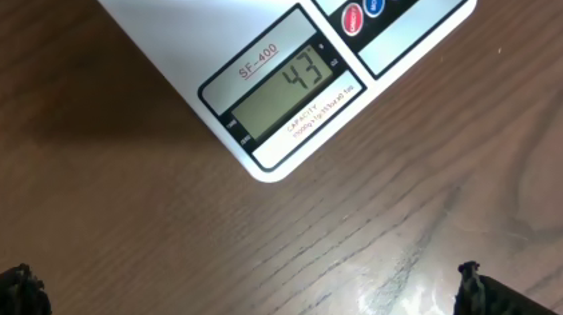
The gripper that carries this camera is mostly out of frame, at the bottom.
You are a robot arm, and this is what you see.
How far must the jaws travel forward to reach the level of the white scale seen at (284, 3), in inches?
Looks like 6.0 inches.
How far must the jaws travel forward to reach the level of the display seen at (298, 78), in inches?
Looks like 5.5 inches.
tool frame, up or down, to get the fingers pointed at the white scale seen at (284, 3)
You'd move up.
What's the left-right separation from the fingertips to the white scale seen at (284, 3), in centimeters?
1.5 centimeters to the right or so.
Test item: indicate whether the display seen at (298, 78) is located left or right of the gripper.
It's right for the display seen at (298, 78).
